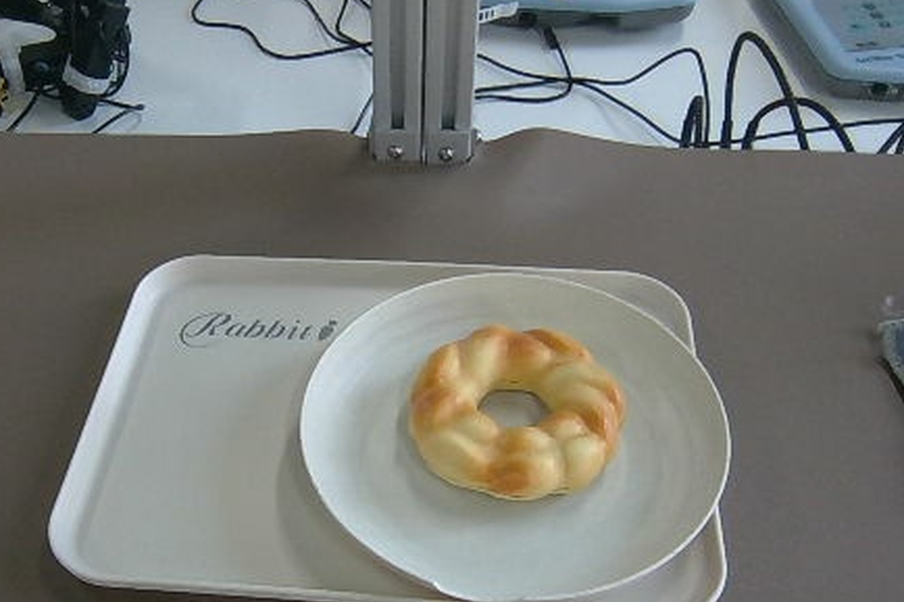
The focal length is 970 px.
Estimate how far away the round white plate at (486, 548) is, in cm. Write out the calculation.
Physical size ≈ 19.7 cm
Edge pixels: (303, 438), (727, 438)
Size in pixels = 727 - 303 = 424 px
Distance = focal length * physical size / size in pixels = 970 * 19.7 / 424 = 45.1 cm
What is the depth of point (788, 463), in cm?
46.4
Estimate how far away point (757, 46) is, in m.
0.880
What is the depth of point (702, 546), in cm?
43.1
